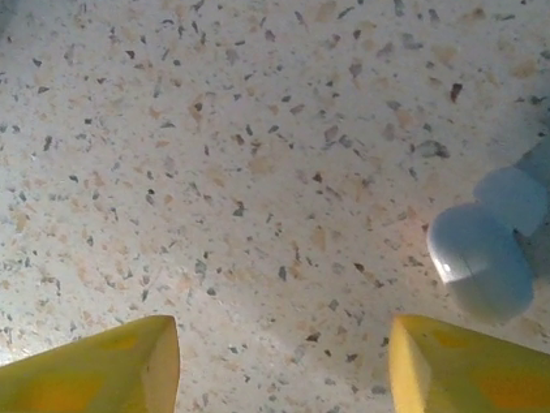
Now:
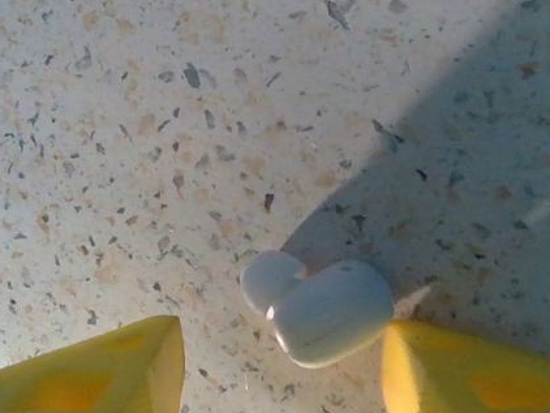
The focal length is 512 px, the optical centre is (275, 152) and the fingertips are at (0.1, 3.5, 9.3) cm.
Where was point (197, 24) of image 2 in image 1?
out of view
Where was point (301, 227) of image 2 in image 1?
[489, 118]
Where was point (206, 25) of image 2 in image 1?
out of view
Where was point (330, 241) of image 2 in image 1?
[520, 133]
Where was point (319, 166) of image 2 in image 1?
[518, 55]
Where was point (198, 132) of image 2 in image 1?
[384, 19]
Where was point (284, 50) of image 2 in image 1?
out of view
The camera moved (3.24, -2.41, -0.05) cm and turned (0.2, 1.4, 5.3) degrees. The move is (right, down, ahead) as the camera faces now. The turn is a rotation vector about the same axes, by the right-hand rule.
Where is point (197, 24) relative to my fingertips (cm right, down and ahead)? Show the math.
Match in image 1: out of view, so can't triangulate
Depth ≈ 10.2 cm
Right of the camera = (x − centre x) × depth ÷ focal length = (197 − 275) × 10.2 ÷ 512 = -1.6 cm
Down from the camera = (y − centre y) × depth ÷ focal length = (24 − 152) × 10.2 ÷ 512 = -2.5 cm
Offset = (right, down, depth) − fingertips = (-1.6, -2.5, 10.2) − (0.1, 3.5, 9.3) = (-1.7, -6.0, 0.9) cm
Would closing now pinch that exact spot? no
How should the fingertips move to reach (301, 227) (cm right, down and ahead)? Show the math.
Match in image 1: (489, 118)
Lens distortion: small
Without the rotation = (489, 118) rotated by (-0.2, -1.4, -5.3) degrees = (470, 101)
Disparity in x = 470 − 301 = 169 px
Pixels from centre = 470 − 275 = 195 px
Depth = (focal length × move right − pixels from centre × move ahead) ÷ disparity = (512 × 3.24 − 195 × (-0.05)) ÷ 169 = (1658.88 − (-9.75)) ÷ 169 = 1668.63 ÷ 169 = 9.9 cm
Right of the camera = (x − centre x) × depth ÷ focal length = (301 − 275) × 9.9 ÷ 512 = 0.5 cm
Down from the camera = (y − centre y) × depth ÷ focal length = (227 − 152) × 9.9 ÷ 512 = 1.5 cm
Offset = (right, down, depth) − fingertips = (0.5, 1.5, 9.9) − (0.1, 3.5, 9.3) = (0.4, -2.0, 0.6) cm
Would closing now pinch that exact spot? maybe
